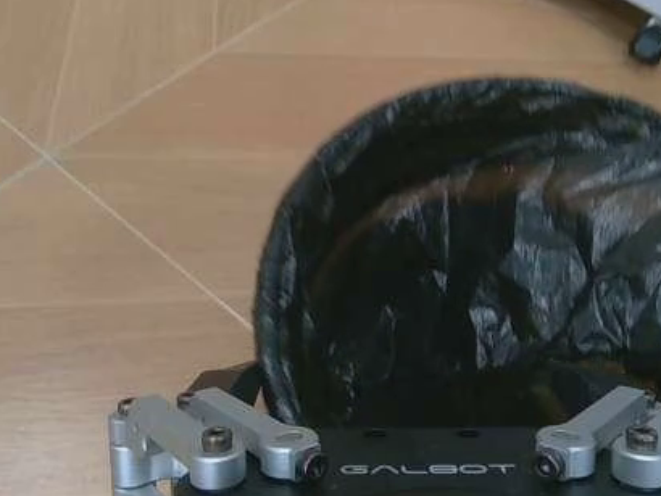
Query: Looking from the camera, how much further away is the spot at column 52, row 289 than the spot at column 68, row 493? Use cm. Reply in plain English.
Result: Something like 6.8 cm.
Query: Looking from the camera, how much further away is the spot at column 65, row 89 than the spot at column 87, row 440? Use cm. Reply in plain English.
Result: Something like 15.1 cm.
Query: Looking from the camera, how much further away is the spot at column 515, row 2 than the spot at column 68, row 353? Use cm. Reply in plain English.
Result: Something like 29.0 cm.
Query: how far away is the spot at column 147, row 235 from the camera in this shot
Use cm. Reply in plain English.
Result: The spot at column 147, row 235 sits about 50.6 cm away.
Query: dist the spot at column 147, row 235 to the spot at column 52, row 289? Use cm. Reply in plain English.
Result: Just about 7.7 cm.
